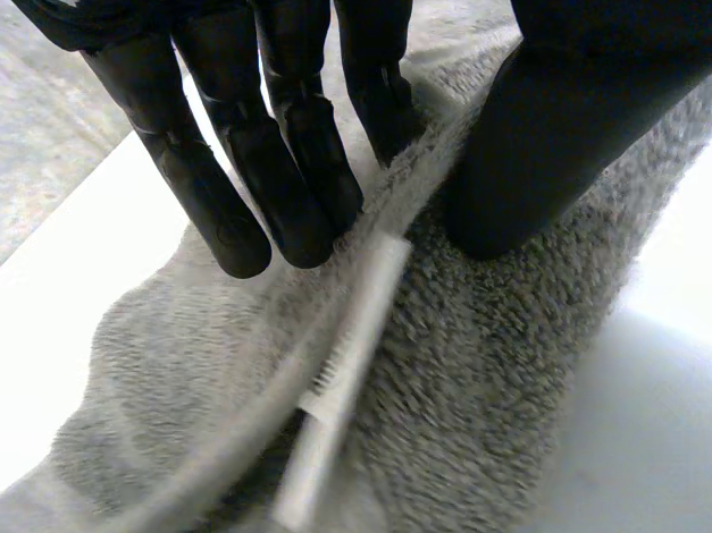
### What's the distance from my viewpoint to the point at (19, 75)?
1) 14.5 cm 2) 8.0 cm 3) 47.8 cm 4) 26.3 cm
3

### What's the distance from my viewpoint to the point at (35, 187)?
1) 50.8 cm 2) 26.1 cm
1

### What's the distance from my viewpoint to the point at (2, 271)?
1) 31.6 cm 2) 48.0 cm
2

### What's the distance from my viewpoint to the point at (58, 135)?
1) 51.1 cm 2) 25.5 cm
1

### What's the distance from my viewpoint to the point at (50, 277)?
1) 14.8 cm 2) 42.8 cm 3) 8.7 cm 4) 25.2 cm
2

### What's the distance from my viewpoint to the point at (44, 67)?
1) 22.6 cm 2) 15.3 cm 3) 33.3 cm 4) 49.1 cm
4

